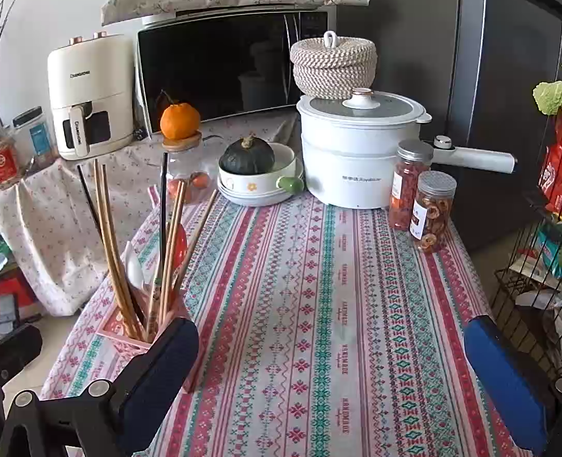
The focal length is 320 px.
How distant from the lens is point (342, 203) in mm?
560

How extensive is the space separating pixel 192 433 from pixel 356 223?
0.415 m

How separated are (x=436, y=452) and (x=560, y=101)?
43.4 centimetres

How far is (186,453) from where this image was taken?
25.4 cm

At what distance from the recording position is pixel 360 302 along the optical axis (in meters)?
0.403

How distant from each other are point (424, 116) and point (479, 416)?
456mm

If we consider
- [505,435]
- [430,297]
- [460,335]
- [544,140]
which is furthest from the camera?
[544,140]

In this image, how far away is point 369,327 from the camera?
1.207ft

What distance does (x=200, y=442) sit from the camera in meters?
0.265

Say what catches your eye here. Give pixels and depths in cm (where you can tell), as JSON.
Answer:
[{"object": "jar", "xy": [186, 164], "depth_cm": 60.8}, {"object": "basket", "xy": [124, 333]}, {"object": "white pot", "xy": [357, 154], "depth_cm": 48.7}, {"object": "dark squash", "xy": [254, 170], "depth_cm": 57.0}]

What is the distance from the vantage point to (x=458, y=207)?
2.253ft

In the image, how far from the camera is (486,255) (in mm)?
846

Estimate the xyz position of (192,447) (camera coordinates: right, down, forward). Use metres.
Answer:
(-0.100, 0.220, 0.260)

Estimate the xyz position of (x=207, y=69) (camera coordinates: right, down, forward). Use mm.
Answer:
(-173, -347, 633)

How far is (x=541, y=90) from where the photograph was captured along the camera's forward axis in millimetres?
283

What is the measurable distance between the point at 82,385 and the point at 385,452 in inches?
14.26

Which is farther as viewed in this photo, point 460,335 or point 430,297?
point 430,297

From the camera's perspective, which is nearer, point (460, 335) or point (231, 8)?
point (460, 335)
